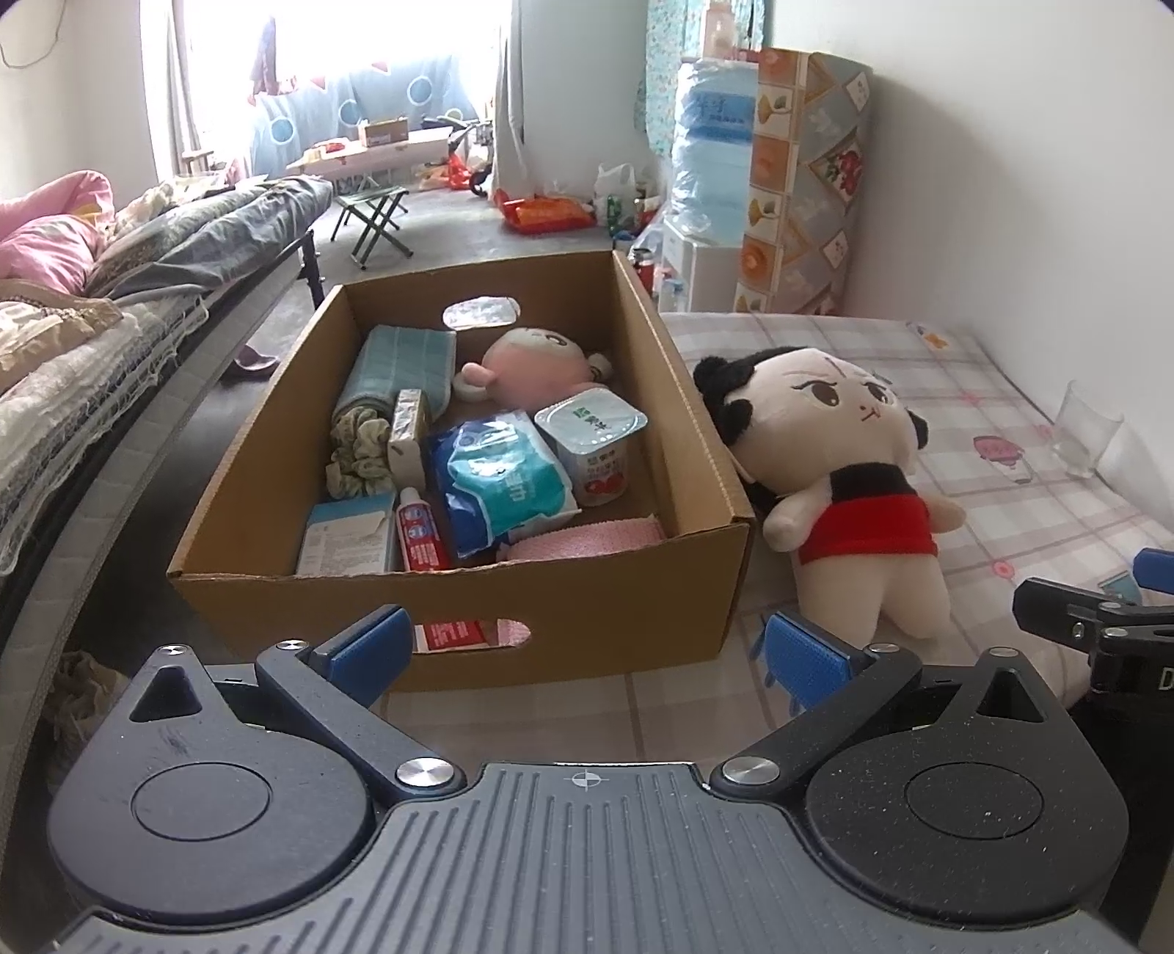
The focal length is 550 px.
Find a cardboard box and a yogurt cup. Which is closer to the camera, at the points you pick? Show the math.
Cardboard box: at (558, 595), depth ~ 23.8 cm
Yogurt cup: at (595, 441), depth ~ 35.6 cm
Depths: 23.8 < 35.6
Closer: cardboard box
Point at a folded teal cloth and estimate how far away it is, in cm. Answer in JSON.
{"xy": [400, 364], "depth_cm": 47.1}
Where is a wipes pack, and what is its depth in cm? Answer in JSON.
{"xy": [500, 489], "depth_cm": 34.3}
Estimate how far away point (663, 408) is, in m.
0.34
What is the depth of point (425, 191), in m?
3.02
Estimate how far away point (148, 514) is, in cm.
94.0
